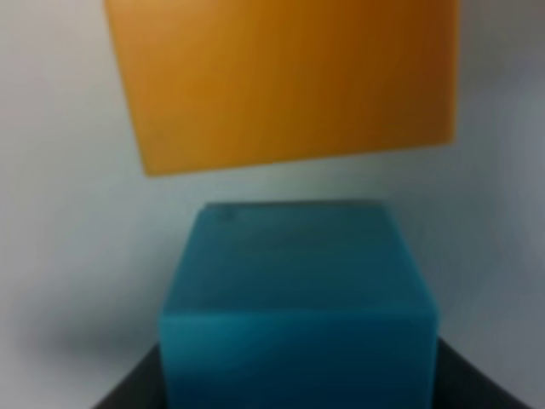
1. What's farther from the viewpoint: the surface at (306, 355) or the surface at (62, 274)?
The surface at (62, 274)
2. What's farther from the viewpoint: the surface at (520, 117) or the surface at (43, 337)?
The surface at (43, 337)
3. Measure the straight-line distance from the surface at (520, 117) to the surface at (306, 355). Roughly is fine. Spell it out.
Eight centimetres
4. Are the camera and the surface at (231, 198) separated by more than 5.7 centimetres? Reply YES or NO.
YES
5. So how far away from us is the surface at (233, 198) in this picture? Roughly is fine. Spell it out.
Thirteen centimetres
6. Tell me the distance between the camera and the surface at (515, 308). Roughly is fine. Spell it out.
Fifteen centimetres
